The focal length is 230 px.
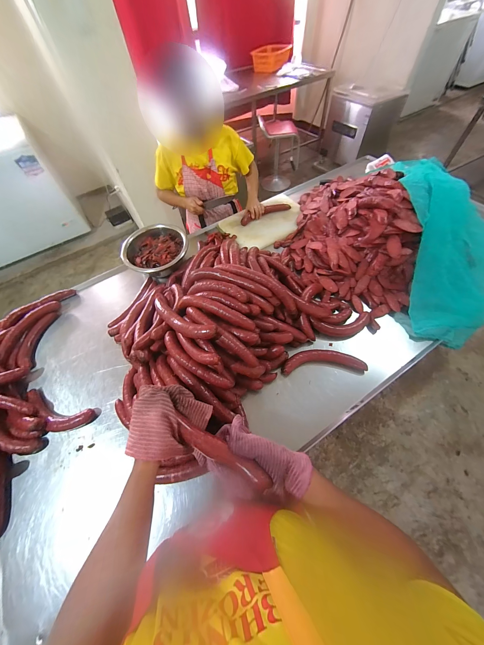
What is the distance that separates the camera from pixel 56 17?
101.9cm

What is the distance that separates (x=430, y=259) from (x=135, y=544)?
114.1cm

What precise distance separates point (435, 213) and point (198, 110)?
100.5 cm

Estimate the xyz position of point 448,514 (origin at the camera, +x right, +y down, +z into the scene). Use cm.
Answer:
(107.0, 99.1, 118.9)

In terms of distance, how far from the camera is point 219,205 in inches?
48.33

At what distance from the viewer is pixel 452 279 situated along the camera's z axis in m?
0.839

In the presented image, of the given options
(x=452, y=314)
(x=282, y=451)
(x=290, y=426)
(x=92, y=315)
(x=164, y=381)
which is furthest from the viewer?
(x=92, y=315)

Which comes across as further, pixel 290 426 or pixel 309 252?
pixel 309 252

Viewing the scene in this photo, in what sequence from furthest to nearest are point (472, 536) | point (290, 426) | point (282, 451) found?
point (472, 536) → point (290, 426) → point (282, 451)

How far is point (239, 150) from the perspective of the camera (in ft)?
3.697

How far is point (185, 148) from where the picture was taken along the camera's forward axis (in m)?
1.039

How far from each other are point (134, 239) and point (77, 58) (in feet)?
3.201

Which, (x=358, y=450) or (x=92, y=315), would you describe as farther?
(x=358, y=450)

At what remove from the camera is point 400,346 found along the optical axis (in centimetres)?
148.1

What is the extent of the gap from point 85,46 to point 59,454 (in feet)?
5.881

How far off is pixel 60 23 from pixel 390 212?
5.468 feet

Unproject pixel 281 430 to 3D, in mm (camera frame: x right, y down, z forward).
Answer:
(127, 348, 739)

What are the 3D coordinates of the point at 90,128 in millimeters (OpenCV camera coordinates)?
(-939, -1204, 1428)

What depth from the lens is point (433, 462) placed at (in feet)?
4.340

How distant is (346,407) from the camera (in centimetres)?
72.9

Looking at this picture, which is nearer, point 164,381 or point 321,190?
point 164,381

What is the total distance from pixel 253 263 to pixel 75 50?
4.674ft

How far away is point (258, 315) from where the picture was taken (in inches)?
29.63
